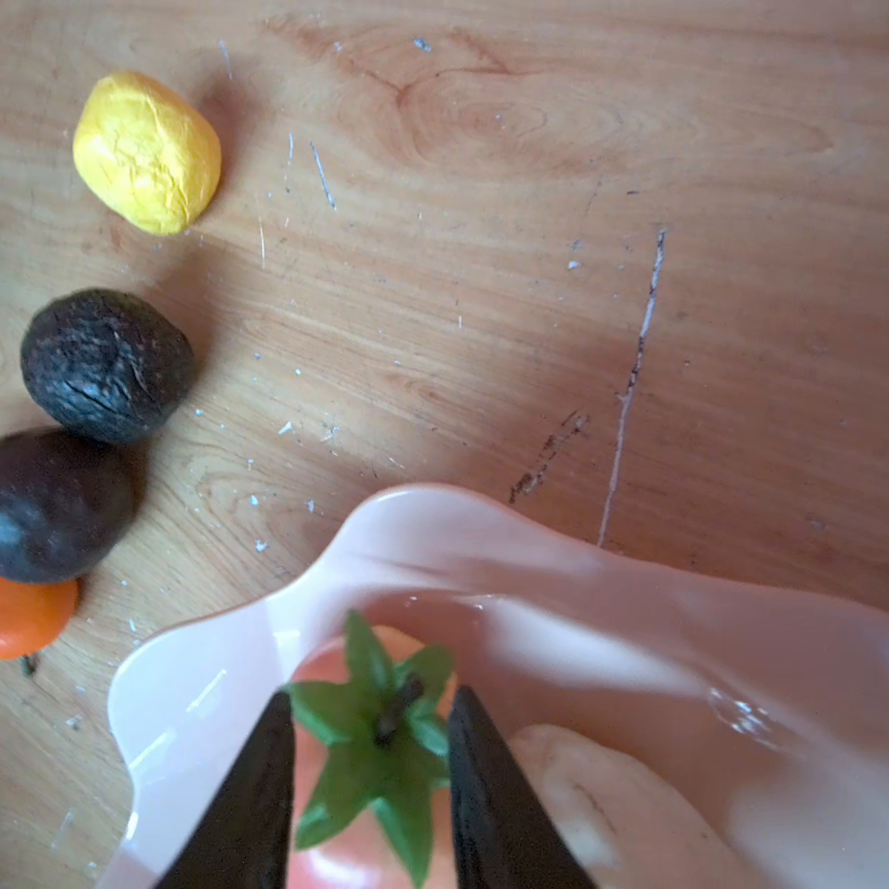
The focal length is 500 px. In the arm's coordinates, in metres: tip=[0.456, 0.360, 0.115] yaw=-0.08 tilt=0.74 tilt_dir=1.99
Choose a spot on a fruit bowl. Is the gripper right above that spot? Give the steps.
Fruit bowl: at (841, 742)
Going straight down, the gripper lands at: (392, 690)
Gap right in the picture: about 0.086 m
Gap up in the picture: about -0.009 m
Picture right, in the arm's axes = (cos(yaw), sin(yaw)) = (cos(-0.08), sin(-0.08)) = (0.997, -0.080)
Picture up, in the arm's axes = (-sin(yaw), cos(yaw)) = (0.080, 0.997)
Move = gap right * picture right + gap up * picture up = 0.086 * (0.997, -0.080) + (-0.009) * (0.080, 0.997) = (0.085, -0.016) m
New position = tip + move = (0.456, 0.360) + (0.085, -0.016) = (0.541, 0.344) m
Length of the move = sqrt(0.085^2 + (-0.016)^2) = 0.086 m
Lined up (within 0.02 m)? 0.086 >= 0.02, so no
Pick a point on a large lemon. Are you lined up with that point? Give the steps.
Large lemon: at (145, 143)
Going straight down, the gripper lands at: (392, 690)
Gap right in the picture: about -0.110 m
Gap up in the picture: about 0.172 m
Picture right, in the arm's axes = (cos(yaw), sin(yaw)) = (cos(-0.08), sin(-0.08)) = (0.997, -0.080)
Picture up, in the arm's axes = (-sin(yaw), cos(yaw)) = (0.080, 0.997)
Move = gap right * picture right + gap up * picture up = -0.110 * (0.997, -0.080) + 0.172 * (0.080, 0.997) = (-0.096, 0.180) m
New position = tip + move = (0.456, 0.360) + (-0.096, 0.180) = (0.360, 0.540) m
Length of the move = sqrt((-0.096)^2 + 0.180^2) = 0.204 m
Lined up (within 0.02 m)? 0.204 >= 0.02, so no
